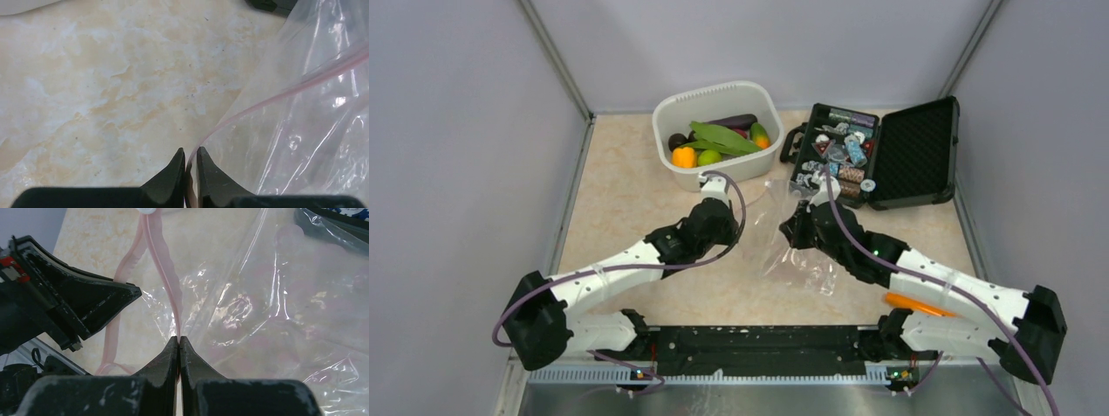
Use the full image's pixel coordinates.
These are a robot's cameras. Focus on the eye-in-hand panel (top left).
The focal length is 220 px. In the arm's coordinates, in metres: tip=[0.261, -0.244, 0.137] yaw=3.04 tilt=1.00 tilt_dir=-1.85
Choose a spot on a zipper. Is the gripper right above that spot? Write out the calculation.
Zipper: at (289, 90)
Where the gripper would land: (165, 149)
Error right in the picture ≈ 0.180 m
Error up in the picture ≈ 0.087 m
Picture right, in the arm's axes = (cos(yaw), sin(yaw)) = (cos(3.04), sin(3.04)) = (-0.995, 0.101)
Picture up, in the arm's axes = (-sin(yaw), cos(yaw)) = (-0.101, -0.995)
Move = error right × picture right + error up × picture up = 0.180 × (-0.995, 0.101) + 0.087 × (-0.101, -0.995) = (-0.188, -0.068) m
Target = tip + move = (0.261, -0.244) + (-0.188, -0.068) = (0.073, -0.312) m
Distance to move = √((-0.188)² + (-0.068)²) = 0.200 m
Lined up (within 0.02 m)? 0.200 ≥ 0.02, so no
